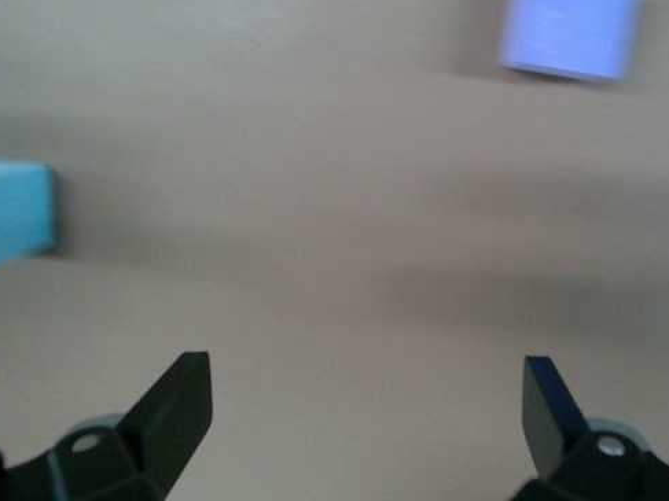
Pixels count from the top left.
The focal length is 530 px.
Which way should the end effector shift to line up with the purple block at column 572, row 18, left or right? right
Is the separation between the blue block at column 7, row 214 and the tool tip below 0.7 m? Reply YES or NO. YES
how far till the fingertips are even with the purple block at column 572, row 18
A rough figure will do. 6 in
